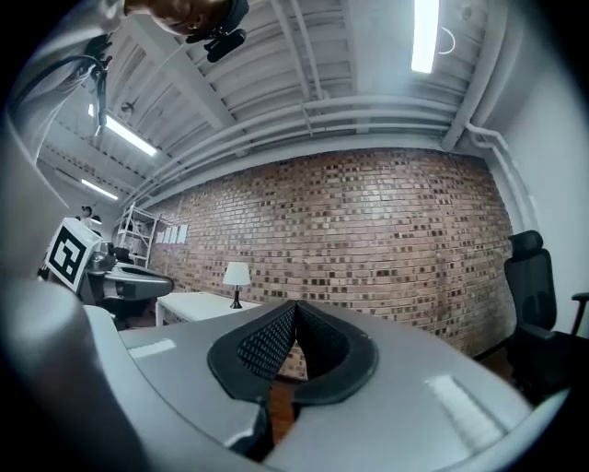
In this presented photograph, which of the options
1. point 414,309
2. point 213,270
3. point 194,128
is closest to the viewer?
point 414,309

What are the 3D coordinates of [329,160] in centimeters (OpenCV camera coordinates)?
(34.9, -78.4, 142.9)

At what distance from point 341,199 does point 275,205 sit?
26.41 inches

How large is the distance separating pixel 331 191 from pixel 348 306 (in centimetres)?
103.6

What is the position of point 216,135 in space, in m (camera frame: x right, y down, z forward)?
(-0.990, -1.170, 1.366)

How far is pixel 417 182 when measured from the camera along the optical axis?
3.569 feet

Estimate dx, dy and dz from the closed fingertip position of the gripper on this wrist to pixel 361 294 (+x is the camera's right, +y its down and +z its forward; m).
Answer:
(0.505, 0.440, 0.872)

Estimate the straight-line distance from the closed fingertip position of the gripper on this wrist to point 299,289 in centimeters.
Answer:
110.1

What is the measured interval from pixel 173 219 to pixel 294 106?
2546 millimetres

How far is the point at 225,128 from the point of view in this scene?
1.43 m

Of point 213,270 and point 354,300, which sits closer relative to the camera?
point 354,300

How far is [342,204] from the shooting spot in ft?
4.06

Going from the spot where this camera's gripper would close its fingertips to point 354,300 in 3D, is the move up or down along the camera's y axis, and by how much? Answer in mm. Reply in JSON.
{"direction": "down", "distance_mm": 490}

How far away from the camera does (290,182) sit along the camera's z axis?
4.830 ft

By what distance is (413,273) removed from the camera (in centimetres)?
90.2

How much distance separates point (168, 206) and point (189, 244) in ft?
4.58

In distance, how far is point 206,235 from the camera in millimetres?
1599

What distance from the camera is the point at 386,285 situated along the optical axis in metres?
0.94

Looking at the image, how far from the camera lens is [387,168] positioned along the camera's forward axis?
47.88 inches

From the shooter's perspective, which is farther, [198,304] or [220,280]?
[220,280]

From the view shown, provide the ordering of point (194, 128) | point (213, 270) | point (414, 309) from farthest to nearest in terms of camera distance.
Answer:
1. point (194, 128)
2. point (213, 270)
3. point (414, 309)

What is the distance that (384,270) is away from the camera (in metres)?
0.98

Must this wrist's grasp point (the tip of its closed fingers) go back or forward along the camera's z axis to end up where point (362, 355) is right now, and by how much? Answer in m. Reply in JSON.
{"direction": "back", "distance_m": 0.058}

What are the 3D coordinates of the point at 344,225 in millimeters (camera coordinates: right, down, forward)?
(411, -53, 1176)

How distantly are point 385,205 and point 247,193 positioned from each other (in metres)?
1.50

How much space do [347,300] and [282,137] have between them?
1.78m

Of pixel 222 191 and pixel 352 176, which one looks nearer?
pixel 352 176
